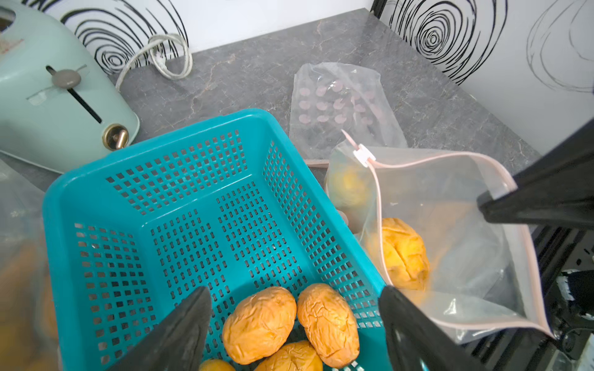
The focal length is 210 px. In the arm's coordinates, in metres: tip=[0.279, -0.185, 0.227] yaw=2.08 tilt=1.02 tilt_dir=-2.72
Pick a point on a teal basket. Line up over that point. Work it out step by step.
Teal basket: at (205, 206)
Spot straight below the gripper: (275, 314)
Error right in the image ≈ -0.115 m
Error up in the image ≈ 0.140 m
Image right, in the arm's axes = (cos(yaw), sin(yaw)) = (cos(2.08), sin(2.08)) = (-0.487, 0.873)
Image up, in the arm's axes = (-sin(yaw), cos(yaw)) = (-0.873, -0.487)
Move = error right · image right + error up · image up = -0.115 · (-0.487, 0.873) + 0.140 · (-0.873, -0.487) = (-0.066, -0.169) m
Goal = tip + move = (0.279, -0.185) + (-0.066, -0.169) = (0.213, -0.354) m
Distance to move = √((-0.066)² + (-0.169)²) = 0.181 m
Lined up already (within 0.02 m)? 0.181 ≥ 0.02, so no
